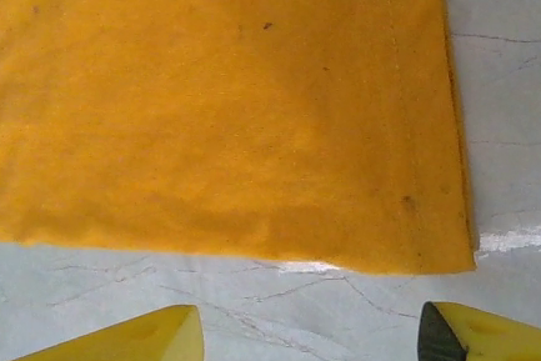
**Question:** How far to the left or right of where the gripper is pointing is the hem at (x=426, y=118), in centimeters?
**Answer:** right 3.3 cm

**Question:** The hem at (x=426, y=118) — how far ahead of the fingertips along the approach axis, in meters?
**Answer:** 0.059 m

